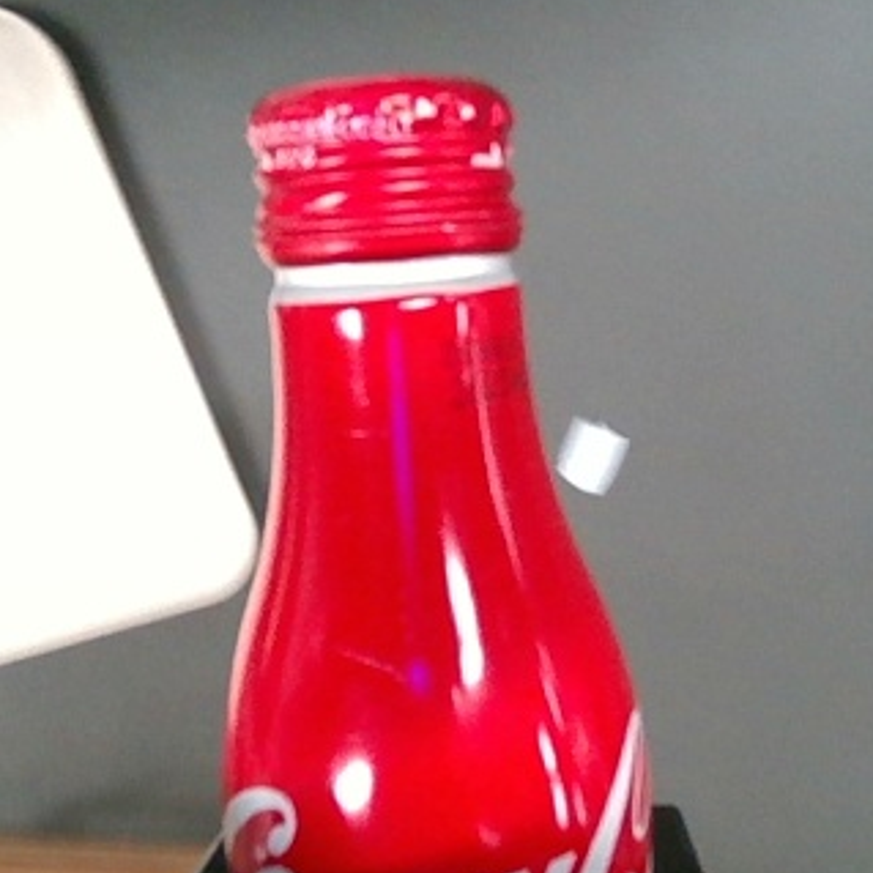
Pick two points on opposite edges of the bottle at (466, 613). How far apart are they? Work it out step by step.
Actual size ≈ 4.1 cm
Opposite edges: (247, 613), (603, 613)
Apparent size = 603 - 247 = 356 px
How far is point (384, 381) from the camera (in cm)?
11.2
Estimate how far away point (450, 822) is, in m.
0.111
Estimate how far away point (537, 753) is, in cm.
11.4
